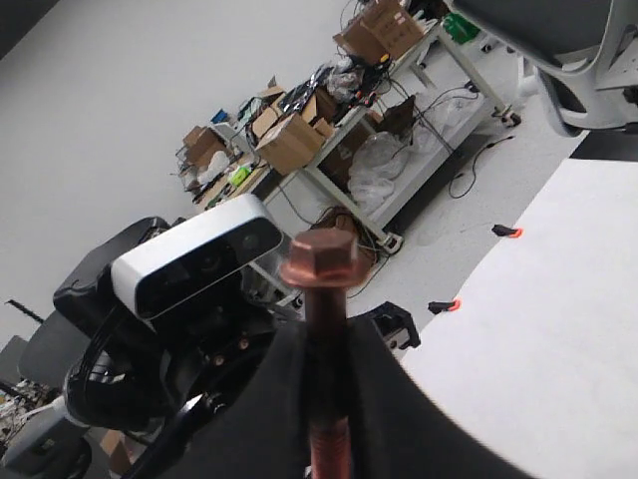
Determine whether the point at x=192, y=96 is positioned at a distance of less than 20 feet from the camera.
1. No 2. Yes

2

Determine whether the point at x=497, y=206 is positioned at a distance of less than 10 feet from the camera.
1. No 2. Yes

2

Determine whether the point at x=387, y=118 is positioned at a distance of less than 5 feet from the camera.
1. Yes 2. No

2

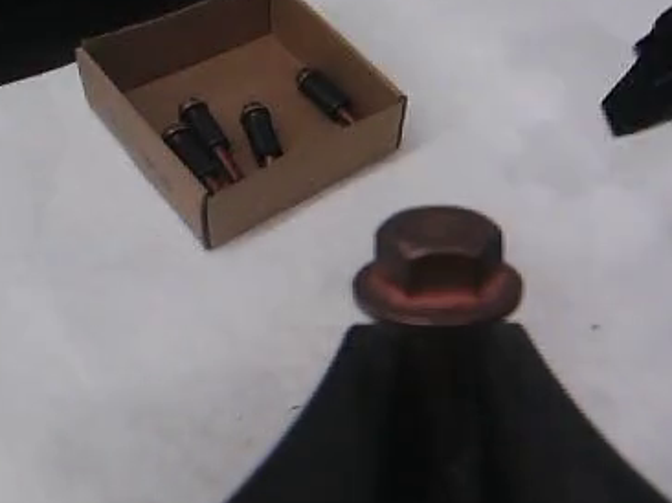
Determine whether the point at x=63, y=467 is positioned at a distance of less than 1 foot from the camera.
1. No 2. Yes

1

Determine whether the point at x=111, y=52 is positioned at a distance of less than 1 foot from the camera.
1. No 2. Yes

1

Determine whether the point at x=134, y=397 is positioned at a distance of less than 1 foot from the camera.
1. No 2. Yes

1

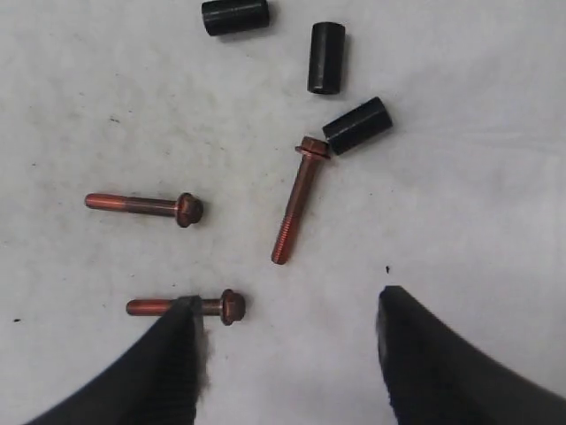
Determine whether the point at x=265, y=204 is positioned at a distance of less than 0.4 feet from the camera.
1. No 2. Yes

1

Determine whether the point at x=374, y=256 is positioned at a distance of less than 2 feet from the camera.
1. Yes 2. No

1

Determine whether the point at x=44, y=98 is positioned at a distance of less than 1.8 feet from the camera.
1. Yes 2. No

1

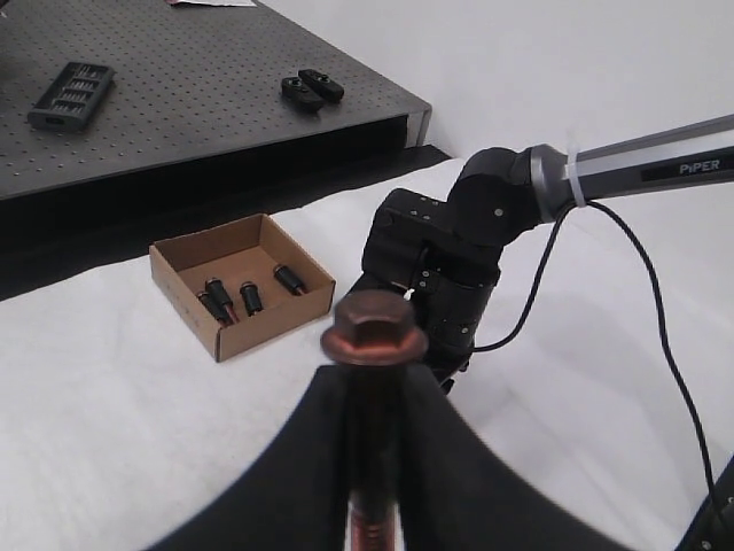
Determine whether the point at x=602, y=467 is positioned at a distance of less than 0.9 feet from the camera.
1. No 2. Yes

1

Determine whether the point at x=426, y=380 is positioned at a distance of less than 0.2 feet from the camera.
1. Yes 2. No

2

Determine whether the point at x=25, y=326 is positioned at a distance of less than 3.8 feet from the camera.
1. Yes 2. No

1

